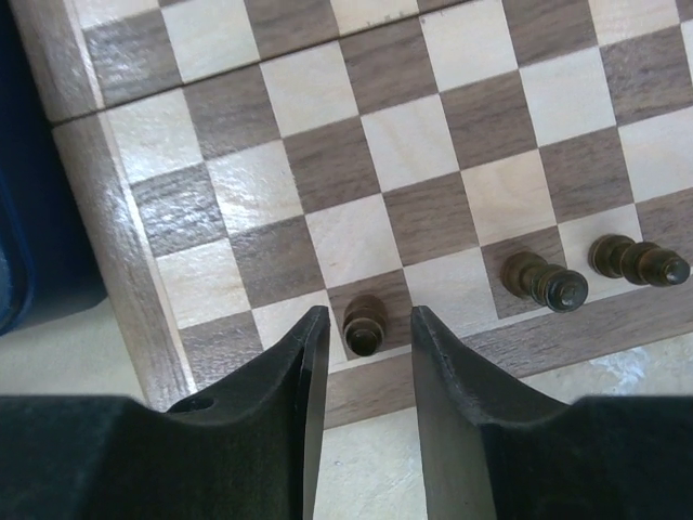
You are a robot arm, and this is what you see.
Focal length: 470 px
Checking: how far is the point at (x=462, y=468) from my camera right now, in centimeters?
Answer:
about 6.1cm
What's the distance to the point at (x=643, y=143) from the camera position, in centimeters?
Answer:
about 17.0cm
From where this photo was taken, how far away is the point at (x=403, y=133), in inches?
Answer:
about 6.9in
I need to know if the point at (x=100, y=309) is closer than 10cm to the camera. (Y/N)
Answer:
N
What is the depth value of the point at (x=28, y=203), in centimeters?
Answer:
about 16.7cm
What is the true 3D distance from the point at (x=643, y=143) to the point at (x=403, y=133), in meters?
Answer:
about 0.091m
